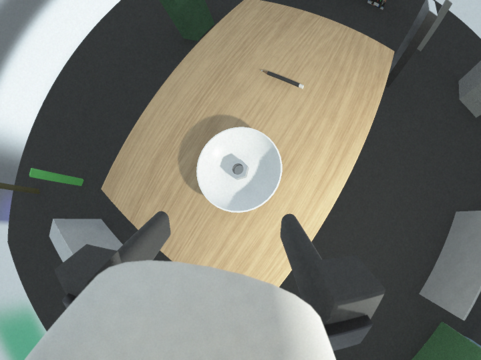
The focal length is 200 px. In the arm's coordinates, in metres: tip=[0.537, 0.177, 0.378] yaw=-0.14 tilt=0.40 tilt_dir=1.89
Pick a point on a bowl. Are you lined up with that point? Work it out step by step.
Bowl: at (257, 175)
Spot straight below the gripper: (260, 215)
Gap right in the picture ≈ -0.006 m
Gap up in the picture ≈ 0.086 m
Picture right, in the arm's axes = (cos(yaw), sin(yaw)) = (cos(-0.14), sin(-0.14)) = (0.990, -0.140)
Picture up, in the arm's axes = (-sin(yaw), cos(yaw)) = (0.140, 0.990)
Move = gap right × picture right + gap up × picture up = -0.006 × (0.990, -0.140) + 0.086 × (0.140, 0.990) = (0.006, 0.086) m
Target = tip + move = (0.537, 0.177) + (0.006, 0.086) = (0.543, 0.263) m
Length of the move = √(0.006² + 0.086²) = 0.086 m
Lined up (within 0.02 m)? 0.086 ≥ 0.02, so no
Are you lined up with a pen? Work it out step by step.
Pen: at (284, 79)
Spot straight below the gripper: (260, 215)
Gap right in the picture ≈ 0.067 m
Gap up in the picture ≈ 0.332 m
Picture right, in the arm's axes = (cos(yaw), sin(yaw)) = (cos(-0.14), sin(-0.14)) = (0.990, -0.140)
Picture up, in the arm's axes = (-sin(yaw), cos(yaw)) = (0.140, 0.990)
Move = gap right × picture right + gap up × picture up = 0.067 × (0.990, -0.140) + 0.332 × (0.140, 0.990) = (0.113, 0.319) m
Target = tip + move = (0.537, 0.177) + (0.113, 0.319) = (0.650, 0.496) m
Length of the move = √(0.113² + 0.319²) = 0.338 m
Lined up (within 0.02 m)? 0.338 ≥ 0.02, so no
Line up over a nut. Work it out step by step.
Nut: at (234, 167)
Spot straight below the gripper: (260, 215)
Gap right in the picture ≈ -0.056 m
Gap up in the picture ≈ 0.104 m
Picture right, in the arm's axes = (cos(yaw), sin(yaw)) = (cos(-0.14), sin(-0.14)) = (0.990, -0.140)
Picture up, in the arm's axes = (-sin(yaw), cos(yaw)) = (0.140, 0.990)
Move = gap right × picture right + gap up × picture up = -0.056 × (0.990, -0.140) + 0.104 × (0.140, 0.990) = (-0.041, 0.111) m
Target = tip + move = (0.537, 0.177) + (-0.041, 0.111) = (0.496, 0.288) m
Length of the move = √((-0.041)² + 0.111²) = 0.118 m
Lined up before moving (within 0.02 m)? 0.118 ≥ 0.02, so no
